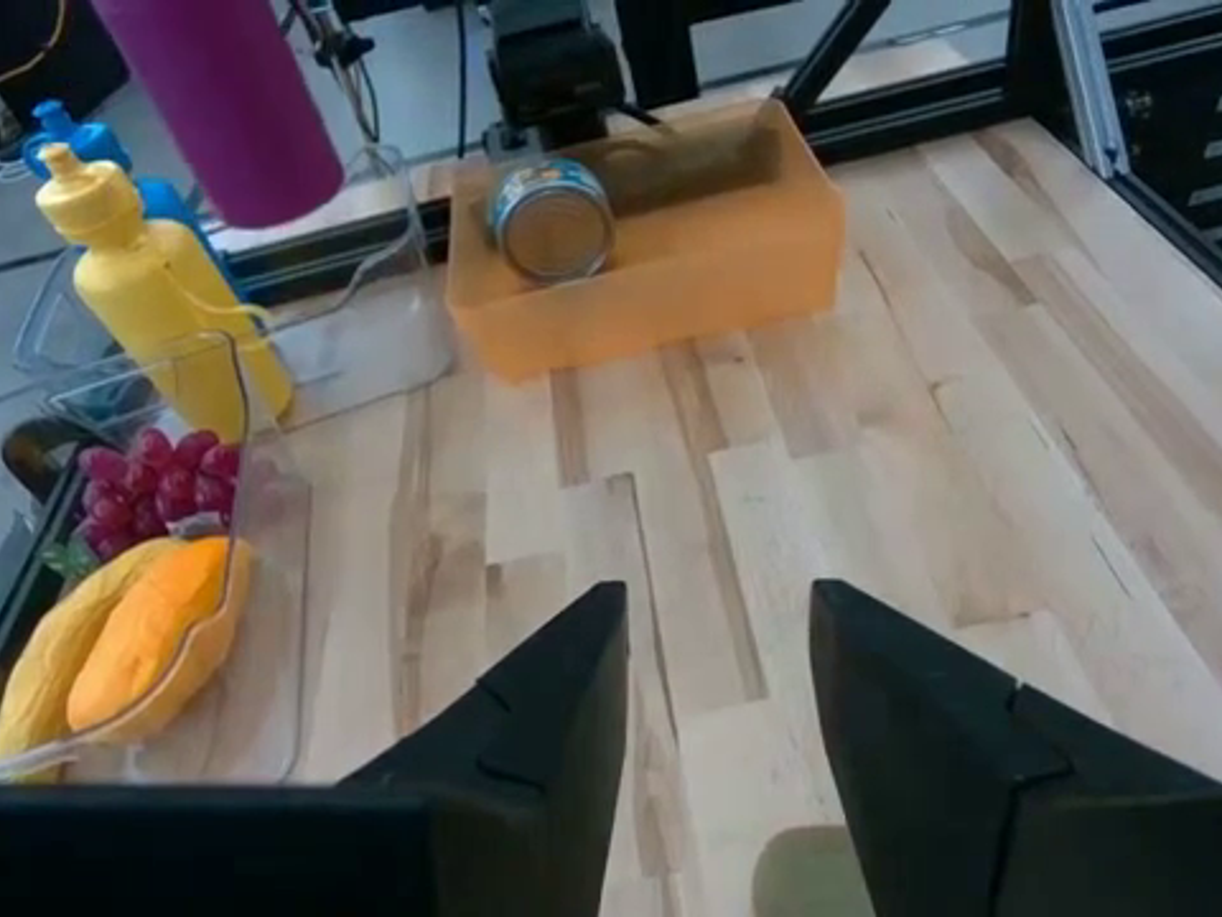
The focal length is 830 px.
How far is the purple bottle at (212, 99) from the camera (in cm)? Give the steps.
Actual span: about 6.6 cm
Endpoints: (168, 126), (291, 53)
Span in the image = sqrt((291 - 168)^2 + (126 - 53)^2) = 143 px
Depth = focal length * actual span / span in the image = 830 * 6.6 / 143 = 38.3 cm
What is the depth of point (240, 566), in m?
0.446
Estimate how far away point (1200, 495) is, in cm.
39.1
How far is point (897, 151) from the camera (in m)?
0.656
